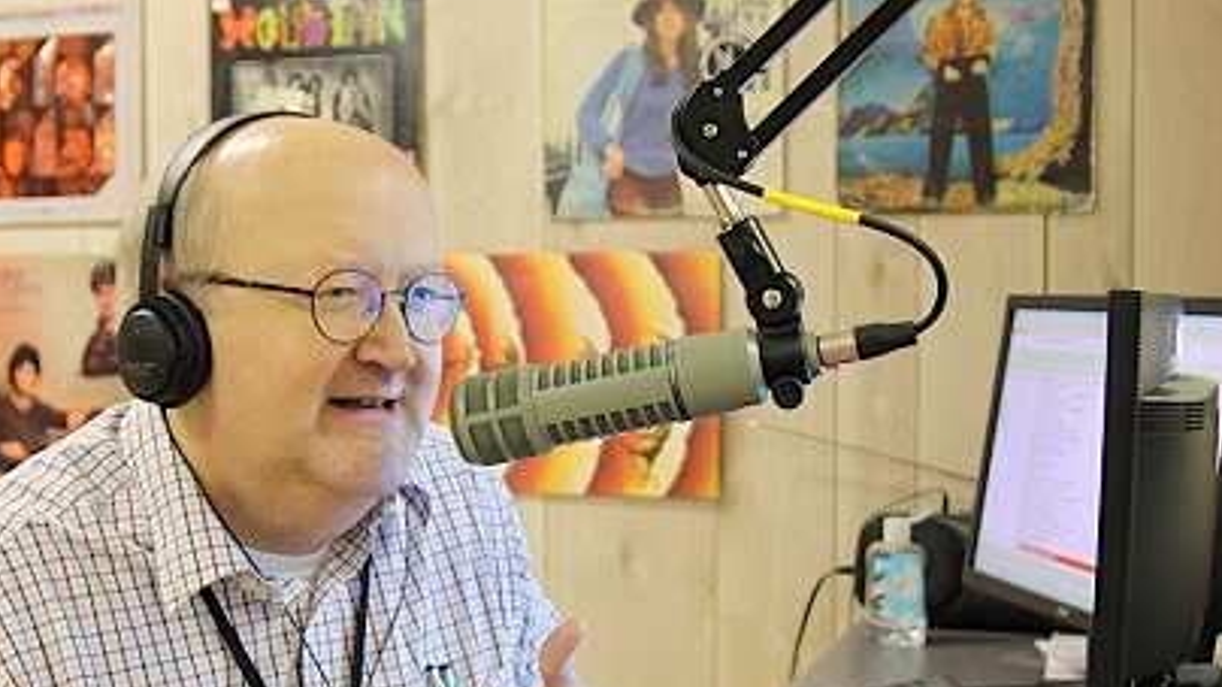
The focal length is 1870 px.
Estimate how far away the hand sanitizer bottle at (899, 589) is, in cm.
217.8
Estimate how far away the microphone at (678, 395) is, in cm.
87.5
